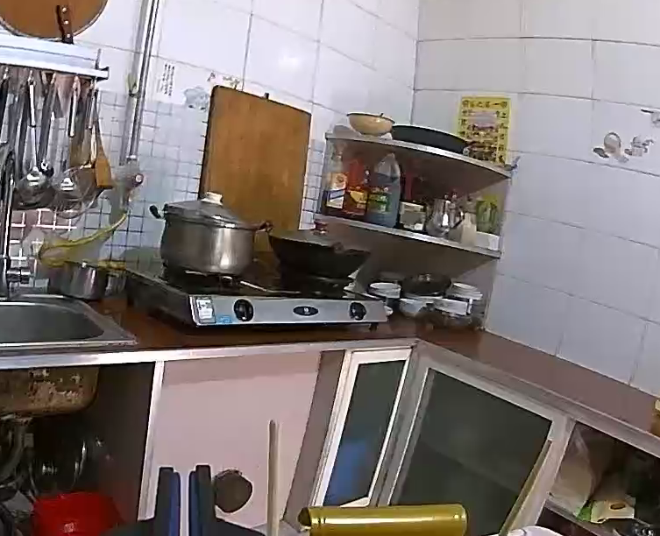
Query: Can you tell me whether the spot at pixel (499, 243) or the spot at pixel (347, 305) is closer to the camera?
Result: the spot at pixel (347, 305)
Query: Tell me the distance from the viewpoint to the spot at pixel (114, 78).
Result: 1.43 m
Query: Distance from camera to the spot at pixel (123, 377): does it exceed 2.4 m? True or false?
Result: false
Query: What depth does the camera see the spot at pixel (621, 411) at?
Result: 1.33 m
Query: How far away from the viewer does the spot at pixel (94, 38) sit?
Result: 1.36 m
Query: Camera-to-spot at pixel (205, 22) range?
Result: 1.62 m
